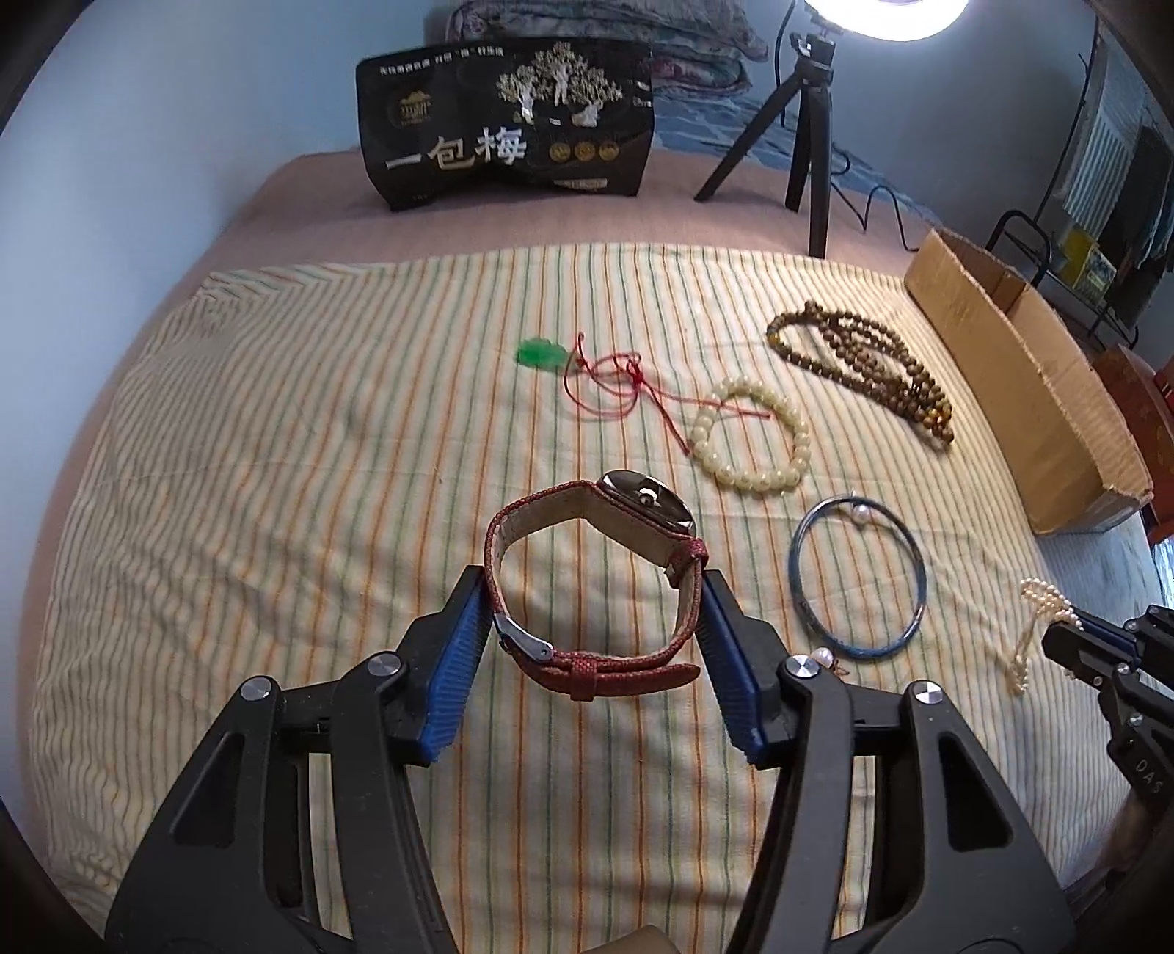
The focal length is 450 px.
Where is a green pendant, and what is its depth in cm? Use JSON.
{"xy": [542, 354], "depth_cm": 20.7}
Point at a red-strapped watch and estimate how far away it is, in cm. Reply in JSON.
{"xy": [596, 580], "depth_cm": 14.9}
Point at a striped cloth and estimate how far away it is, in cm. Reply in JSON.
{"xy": [293, 455], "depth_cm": 16.5}
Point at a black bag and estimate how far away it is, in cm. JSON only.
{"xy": [506, 132], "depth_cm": 26.5}
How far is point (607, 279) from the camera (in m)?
0.25
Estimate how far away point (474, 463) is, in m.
0.17
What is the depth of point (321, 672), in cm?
12.0
